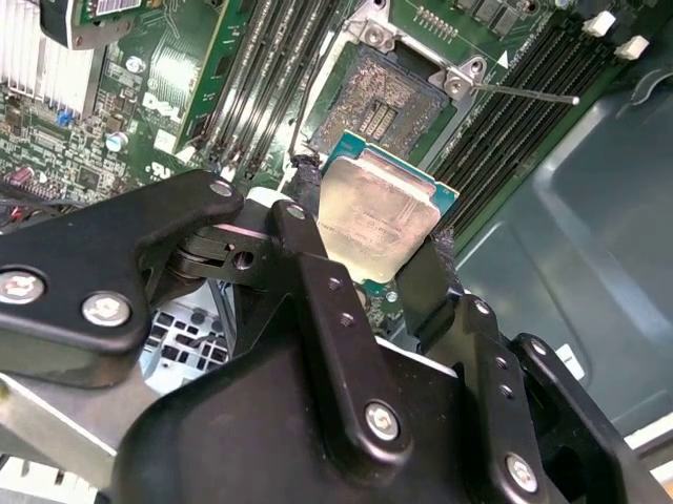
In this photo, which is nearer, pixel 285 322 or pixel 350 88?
pixel 285 322

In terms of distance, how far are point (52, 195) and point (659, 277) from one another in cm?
31.0

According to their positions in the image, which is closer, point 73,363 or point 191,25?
point 73,363

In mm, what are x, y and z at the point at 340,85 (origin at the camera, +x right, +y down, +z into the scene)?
(3, -82, 208)

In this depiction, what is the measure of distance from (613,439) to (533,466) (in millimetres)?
34

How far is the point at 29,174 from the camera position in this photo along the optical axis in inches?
9.63

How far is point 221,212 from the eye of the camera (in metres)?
0.10

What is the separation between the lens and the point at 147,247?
3.07 inches

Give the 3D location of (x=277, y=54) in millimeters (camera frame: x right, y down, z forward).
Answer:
(-28, -94, 200)

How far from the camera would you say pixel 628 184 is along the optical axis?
17.7cm

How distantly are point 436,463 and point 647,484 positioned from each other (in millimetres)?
49

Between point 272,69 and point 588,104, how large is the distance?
0.16m

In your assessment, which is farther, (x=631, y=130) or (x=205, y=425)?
(x=631, y=130)

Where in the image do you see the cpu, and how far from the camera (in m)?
(379, 215), 0.143 m

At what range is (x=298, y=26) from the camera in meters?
0.19

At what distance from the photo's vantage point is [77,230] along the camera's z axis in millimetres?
71

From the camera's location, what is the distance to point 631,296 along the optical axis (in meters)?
0.15

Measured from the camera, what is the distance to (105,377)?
0.197ft
